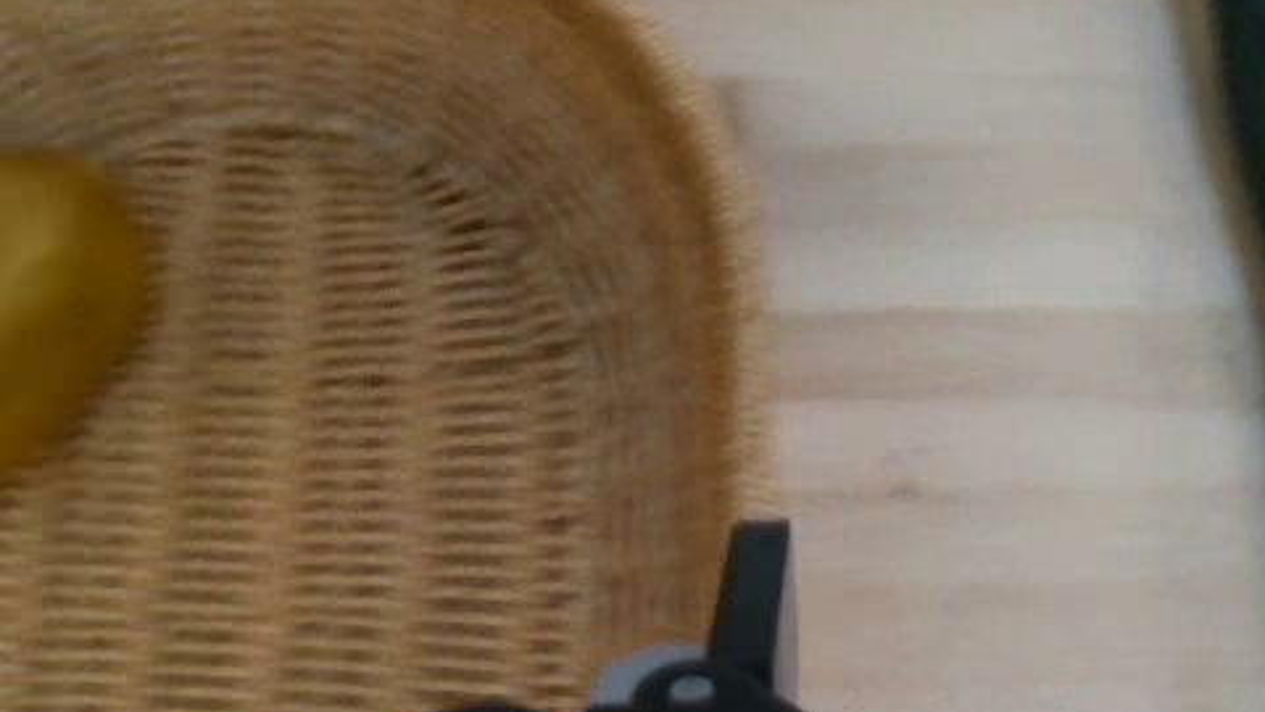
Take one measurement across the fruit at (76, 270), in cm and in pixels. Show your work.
Real size ≈ 6.6 cm
Endpoints: (76, 159), (76, 433)
Apparent size = 433 - 159 = 274 px
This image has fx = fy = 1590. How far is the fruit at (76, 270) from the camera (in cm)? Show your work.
Distance = focal length · real size / apparent size = 1590 · 6.6 / 274 = 38.3 cm
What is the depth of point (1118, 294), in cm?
42.7
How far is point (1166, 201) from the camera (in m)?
0.437
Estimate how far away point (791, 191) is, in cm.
43.7
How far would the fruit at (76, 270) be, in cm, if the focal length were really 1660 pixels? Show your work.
Distance = focal length · real size / apparent size = 1660 · 6.6 / 274 = 40.0 cm
